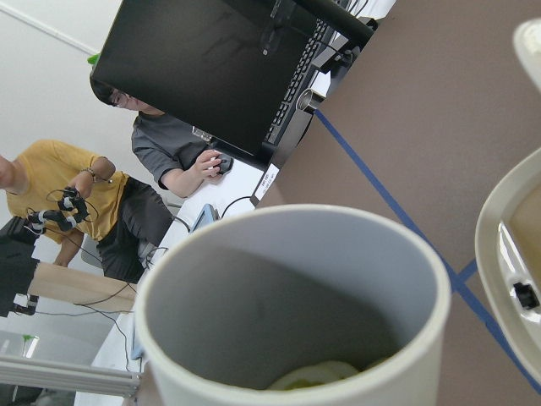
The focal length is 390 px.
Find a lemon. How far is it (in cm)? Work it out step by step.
Position in the image: (317, 376)
Edge pixels: (269, 387), (352, 365)
Size in pixels = √((352 - 269)² + (387 - 365)²) = 86 px
True size ≈ 3.3 cm
Distance = focal length × true size / size in pixels = 390 × 3.3 / 86 = 15.0 cm
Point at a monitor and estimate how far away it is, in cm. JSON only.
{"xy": [221, 67], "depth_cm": 68.7}
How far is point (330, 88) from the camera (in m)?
0.82
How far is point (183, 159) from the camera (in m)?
1.60
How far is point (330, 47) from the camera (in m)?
0.78
